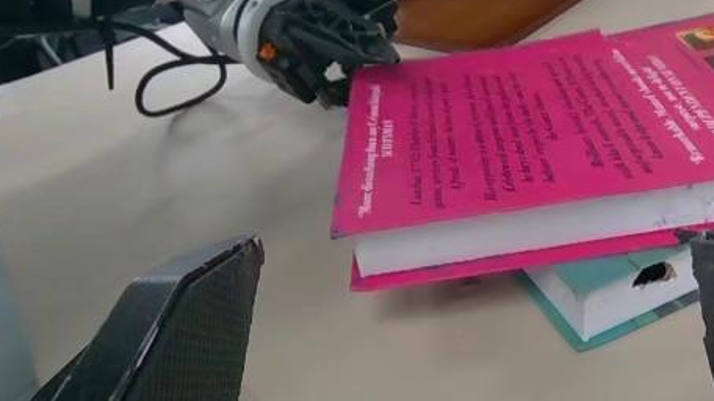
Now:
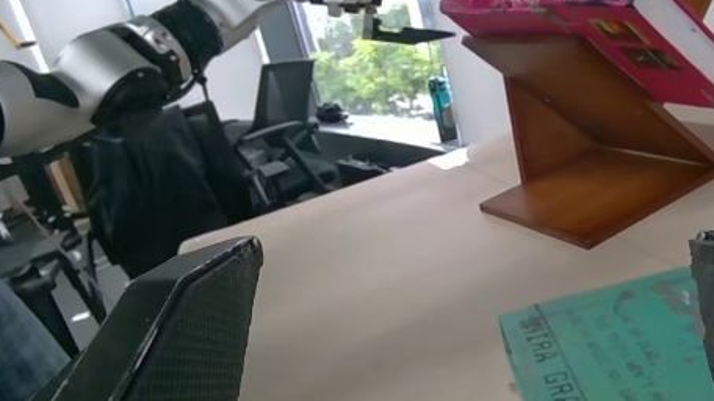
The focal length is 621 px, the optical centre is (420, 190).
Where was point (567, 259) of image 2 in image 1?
hidden
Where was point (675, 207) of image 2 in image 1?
[571, 15]
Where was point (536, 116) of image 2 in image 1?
out of view
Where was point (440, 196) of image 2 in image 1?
hidden
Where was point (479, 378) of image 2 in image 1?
hidden
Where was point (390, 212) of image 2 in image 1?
hidden
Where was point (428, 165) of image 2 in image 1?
out of view
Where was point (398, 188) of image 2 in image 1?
hidden
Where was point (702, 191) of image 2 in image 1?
out of view
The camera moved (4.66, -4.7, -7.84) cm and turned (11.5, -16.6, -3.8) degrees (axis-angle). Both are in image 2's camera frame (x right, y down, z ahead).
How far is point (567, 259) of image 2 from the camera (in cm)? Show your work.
Match in image 1: hidden, so can't triangulate
Depth ≈ 51.3 cm
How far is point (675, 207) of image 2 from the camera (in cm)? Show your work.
Match in image 1: (571, 15)
Lens distortion: small
Without the rotation = (571, 15) rotated by (-11.5, 16.6, 3.8) degrees = (781, 149)
Shift in x = 781 - 675 = 106 px
Pixels from centre = 781 - 420 = 361 px
Depth = (focal length × move right - pixels from centre × move ahead) / shift = (621 × 4.66 - 361 × (-7.84)) / 106 = (2893.86 - (-2830.24)) / 106 = 5724.1 / 106 = 54.0 cm
